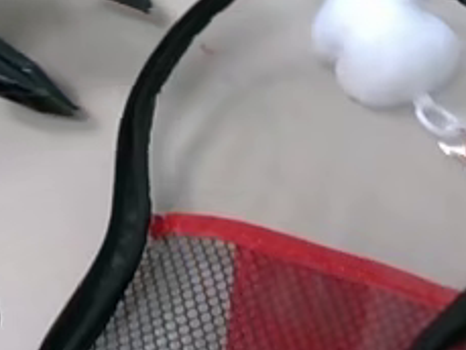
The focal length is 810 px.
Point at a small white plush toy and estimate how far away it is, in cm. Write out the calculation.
Position in the image: (391, 53)
Opposite edges: (338, 80), (421, 8)
Size in pixels = √((421 − 338)² + (80 − 8)²) = 110 px
Physical size ≈ 4.6 cm
Depth = focal length × physical size ÷ size in pixels = 810 × 4.6 ÷ 110 = 33.9 cm
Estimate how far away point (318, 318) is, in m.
0.282
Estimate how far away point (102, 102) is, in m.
0.378
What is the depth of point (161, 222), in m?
0.314
